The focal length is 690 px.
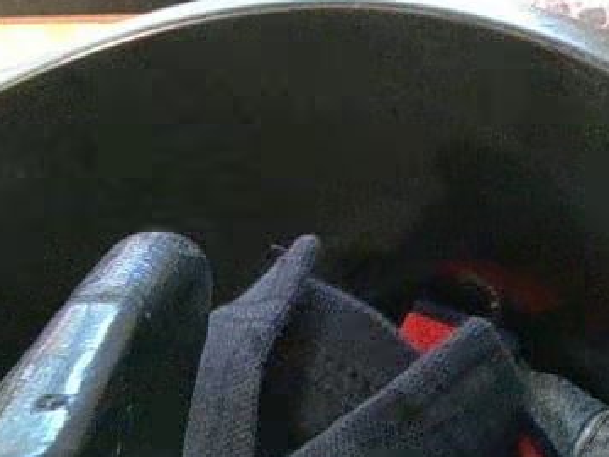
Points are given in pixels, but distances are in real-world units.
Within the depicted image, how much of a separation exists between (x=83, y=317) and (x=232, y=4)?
12.3 cm

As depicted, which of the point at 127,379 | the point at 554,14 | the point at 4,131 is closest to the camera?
the point at 127,379

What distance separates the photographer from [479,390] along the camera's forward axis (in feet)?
0.471

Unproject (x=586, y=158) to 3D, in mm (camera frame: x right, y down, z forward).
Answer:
(61, -15, 143)

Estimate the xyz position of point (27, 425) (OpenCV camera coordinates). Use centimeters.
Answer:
(-2.4, 1.7, 6.3)

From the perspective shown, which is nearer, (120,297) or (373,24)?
(120,297)

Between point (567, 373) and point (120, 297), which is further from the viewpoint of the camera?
point (567, 373)

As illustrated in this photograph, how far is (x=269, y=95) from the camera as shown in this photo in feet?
0.629

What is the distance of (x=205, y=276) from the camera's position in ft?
0.331

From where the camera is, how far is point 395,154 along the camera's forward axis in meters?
0.190

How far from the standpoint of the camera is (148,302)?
7.8 cm

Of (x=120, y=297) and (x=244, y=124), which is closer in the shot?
(x=120, y=297)

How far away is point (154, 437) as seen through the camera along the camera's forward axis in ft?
0.252

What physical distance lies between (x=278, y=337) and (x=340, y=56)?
2.80 inches

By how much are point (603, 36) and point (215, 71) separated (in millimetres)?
104

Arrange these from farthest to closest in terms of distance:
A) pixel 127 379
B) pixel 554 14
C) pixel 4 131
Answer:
1. pixel 4 131
2. pixel 554 14
3. pixel 127 379

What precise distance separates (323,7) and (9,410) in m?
0.124

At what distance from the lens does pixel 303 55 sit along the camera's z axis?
0.579 ft

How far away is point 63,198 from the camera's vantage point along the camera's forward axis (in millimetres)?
218

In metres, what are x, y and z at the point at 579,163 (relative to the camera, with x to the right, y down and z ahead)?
(0.061, -0.014, 0.146)

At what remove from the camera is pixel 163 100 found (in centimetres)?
19.9

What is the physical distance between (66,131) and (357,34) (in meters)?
0.092
